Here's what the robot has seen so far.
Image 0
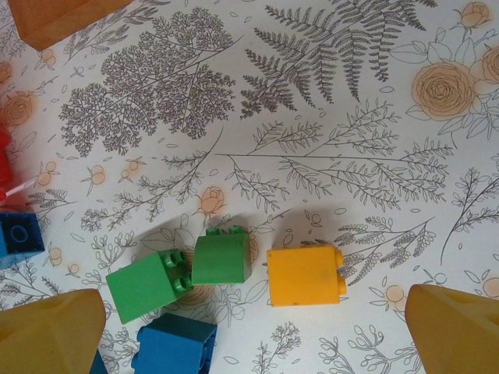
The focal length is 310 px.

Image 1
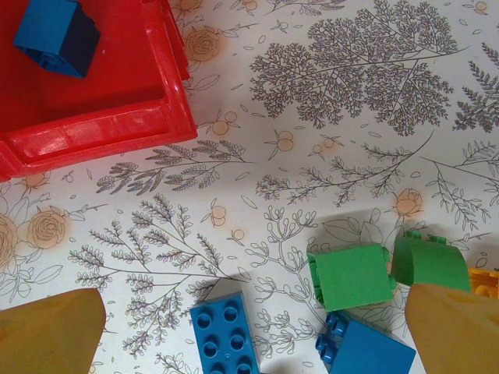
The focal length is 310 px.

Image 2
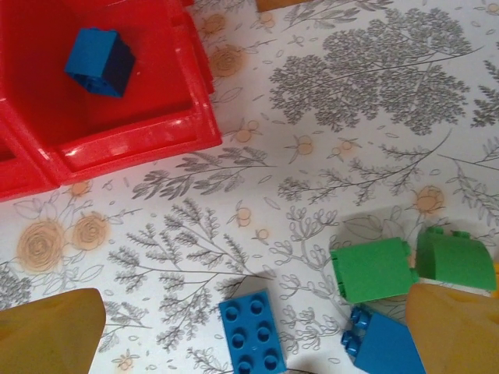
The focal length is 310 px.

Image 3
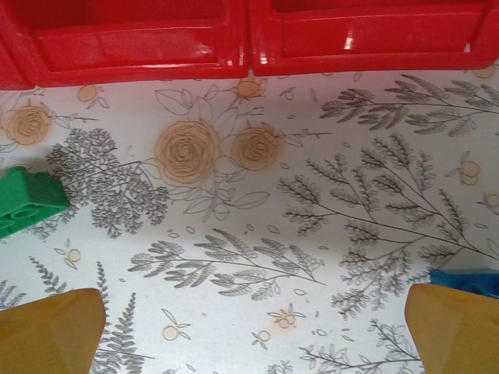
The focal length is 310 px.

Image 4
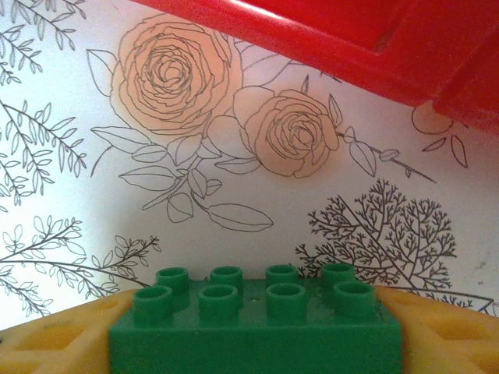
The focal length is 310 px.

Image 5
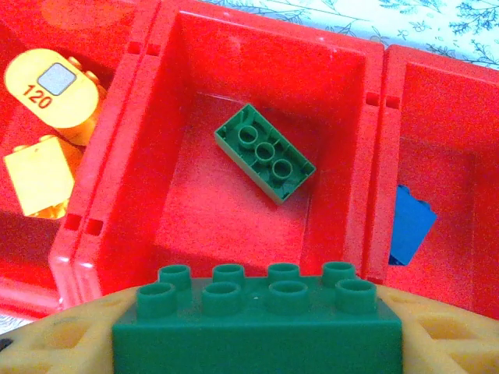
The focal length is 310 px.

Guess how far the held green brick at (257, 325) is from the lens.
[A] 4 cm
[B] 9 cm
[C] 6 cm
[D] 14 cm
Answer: [C] 6 cm
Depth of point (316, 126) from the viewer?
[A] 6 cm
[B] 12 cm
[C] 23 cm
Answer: [C] 23 cm
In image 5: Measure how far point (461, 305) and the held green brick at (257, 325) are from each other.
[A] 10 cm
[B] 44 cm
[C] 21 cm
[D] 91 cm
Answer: [C] 21 cm
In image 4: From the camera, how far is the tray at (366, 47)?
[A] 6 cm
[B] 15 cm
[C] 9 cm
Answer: [A] 6 cm
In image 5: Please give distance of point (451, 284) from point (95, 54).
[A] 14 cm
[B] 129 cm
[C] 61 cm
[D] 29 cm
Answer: [D] 29 cm
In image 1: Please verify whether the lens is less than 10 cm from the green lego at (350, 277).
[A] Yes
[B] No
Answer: [B] No
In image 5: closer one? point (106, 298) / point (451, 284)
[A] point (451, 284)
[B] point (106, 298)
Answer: [B] point (106, 298)
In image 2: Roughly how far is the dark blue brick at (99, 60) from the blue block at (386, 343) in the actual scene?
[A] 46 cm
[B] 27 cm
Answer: [B] 27 cm
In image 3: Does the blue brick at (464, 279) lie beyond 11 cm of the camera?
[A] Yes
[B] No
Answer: [A] Yes
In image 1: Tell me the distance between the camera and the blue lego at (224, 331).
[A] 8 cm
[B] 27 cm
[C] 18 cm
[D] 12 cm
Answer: [C] 18 cm
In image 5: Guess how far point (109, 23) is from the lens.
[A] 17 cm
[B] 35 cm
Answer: [A] 17 cm
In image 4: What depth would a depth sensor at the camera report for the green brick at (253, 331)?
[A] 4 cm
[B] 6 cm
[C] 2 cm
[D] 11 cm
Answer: [B] 6 cm
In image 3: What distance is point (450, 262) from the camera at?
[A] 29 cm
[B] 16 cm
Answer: [B] 16 cm
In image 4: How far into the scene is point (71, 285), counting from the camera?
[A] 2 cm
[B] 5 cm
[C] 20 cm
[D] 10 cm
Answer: [D] 10 cm
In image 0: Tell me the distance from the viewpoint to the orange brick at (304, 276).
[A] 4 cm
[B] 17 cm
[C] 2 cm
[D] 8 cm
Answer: [B] 17 cm
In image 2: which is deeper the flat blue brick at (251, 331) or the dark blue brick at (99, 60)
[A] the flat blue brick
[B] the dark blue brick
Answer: [B] the dark blue brick
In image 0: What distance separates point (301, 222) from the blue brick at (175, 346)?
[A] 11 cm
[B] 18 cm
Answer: [A] 11 cm
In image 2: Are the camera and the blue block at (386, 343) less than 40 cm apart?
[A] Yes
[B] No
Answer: [A] Yes
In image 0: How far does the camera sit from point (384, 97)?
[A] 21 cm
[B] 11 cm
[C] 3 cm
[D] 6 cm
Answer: [A] 21 cm
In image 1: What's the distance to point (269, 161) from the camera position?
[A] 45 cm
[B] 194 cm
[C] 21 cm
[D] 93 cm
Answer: [C] 21 cm
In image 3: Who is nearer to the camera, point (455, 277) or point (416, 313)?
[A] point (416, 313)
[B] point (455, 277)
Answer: [A] point (416, 313)
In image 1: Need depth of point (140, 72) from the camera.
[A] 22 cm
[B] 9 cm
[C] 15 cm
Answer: [A] 22 cm
